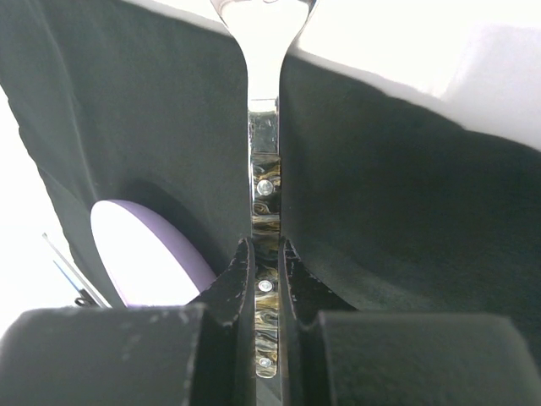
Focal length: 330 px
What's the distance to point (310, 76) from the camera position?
4.5 inches
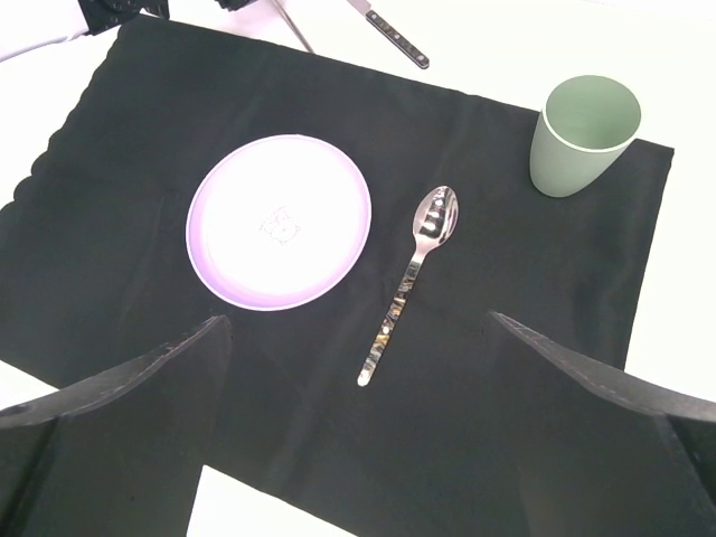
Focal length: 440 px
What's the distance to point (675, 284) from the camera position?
15.7 inches
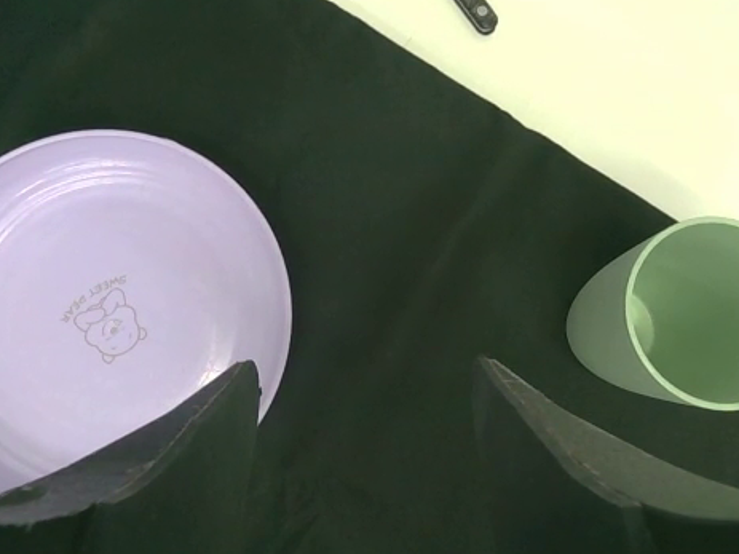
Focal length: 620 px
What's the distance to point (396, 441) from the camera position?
13.0 inches
